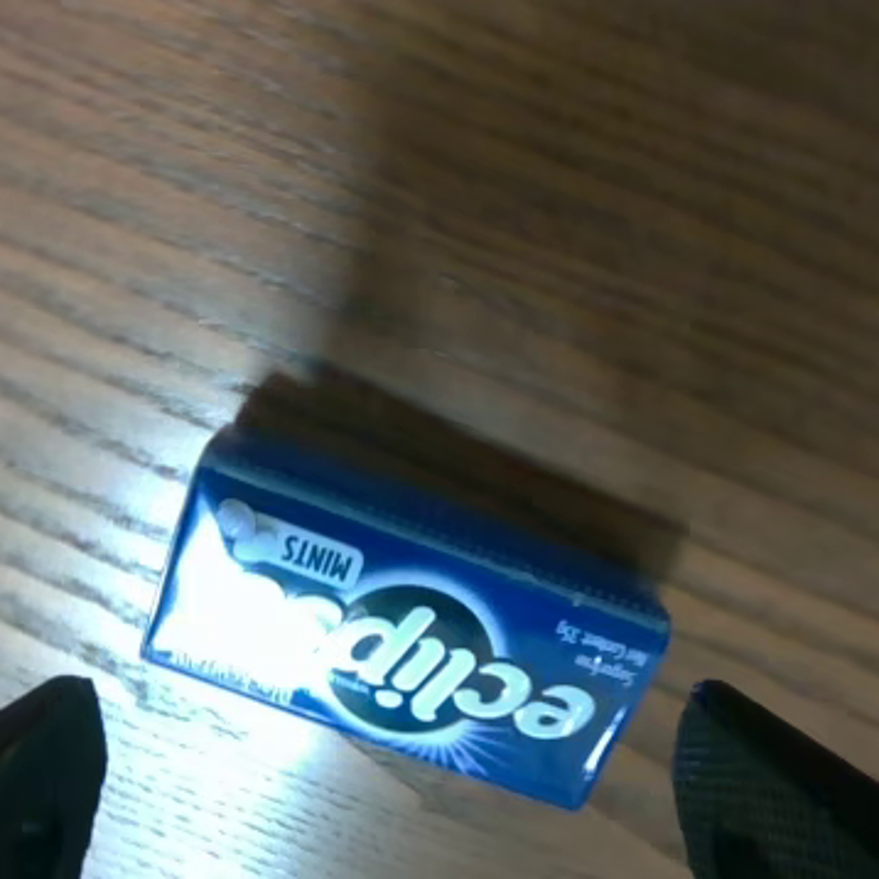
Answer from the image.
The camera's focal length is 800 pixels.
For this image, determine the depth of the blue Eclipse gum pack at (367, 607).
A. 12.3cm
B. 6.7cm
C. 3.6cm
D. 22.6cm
A.

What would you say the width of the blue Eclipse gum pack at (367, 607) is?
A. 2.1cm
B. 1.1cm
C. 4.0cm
C.

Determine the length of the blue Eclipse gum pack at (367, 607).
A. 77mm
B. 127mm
A.

